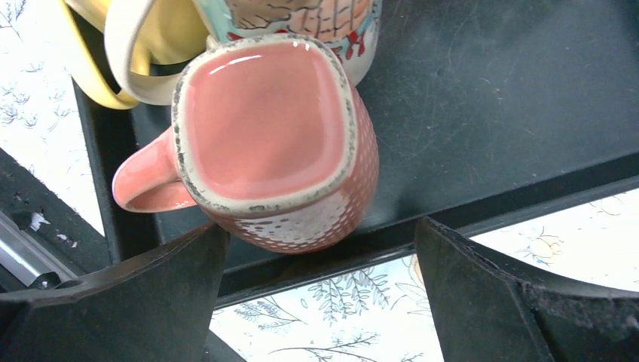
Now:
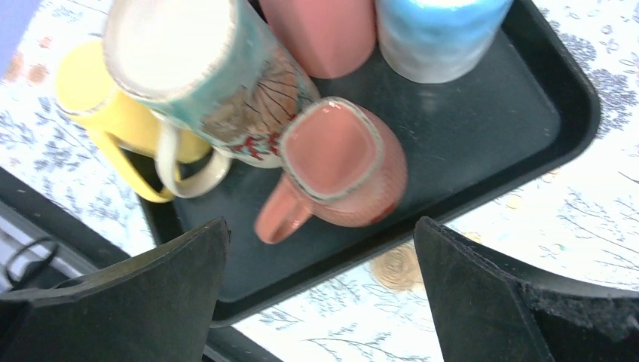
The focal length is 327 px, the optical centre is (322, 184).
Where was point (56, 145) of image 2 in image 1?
out of view
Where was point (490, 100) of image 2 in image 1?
[603, 70]
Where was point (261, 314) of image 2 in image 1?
[243, 304]
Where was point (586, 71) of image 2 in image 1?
out of view
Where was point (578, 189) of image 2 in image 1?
out of view
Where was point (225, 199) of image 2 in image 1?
hidden
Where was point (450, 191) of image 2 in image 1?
[533, 177]
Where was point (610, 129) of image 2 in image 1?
out of view
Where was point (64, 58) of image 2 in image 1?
out of view
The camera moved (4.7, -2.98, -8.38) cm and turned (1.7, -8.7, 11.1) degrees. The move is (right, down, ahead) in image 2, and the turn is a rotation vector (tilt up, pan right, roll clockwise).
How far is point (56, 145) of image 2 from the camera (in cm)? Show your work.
Match in image 1: out of view, so can't triangulate
Depth ≈ 33.6 cm
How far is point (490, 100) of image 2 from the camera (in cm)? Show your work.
Match in image 1: (603, 70)
Lens distortion: small
Without the rotation = (603, 70) rotated by (-1.7, 8.7, -11.1) degrees = (665, 0)
Disparity in x = 665 - 490 = 175 px
Pixels from centre = 665 - 322 = 343 px
Depth = (focal length × move right - pixels from centre × move ahead) / disparity = (327 × 4.7 - 343 × (-8.38)) / 175 = (1536.9 - (-2874.34)) / 175 = 4411.24 / 175 = 25.2 cm
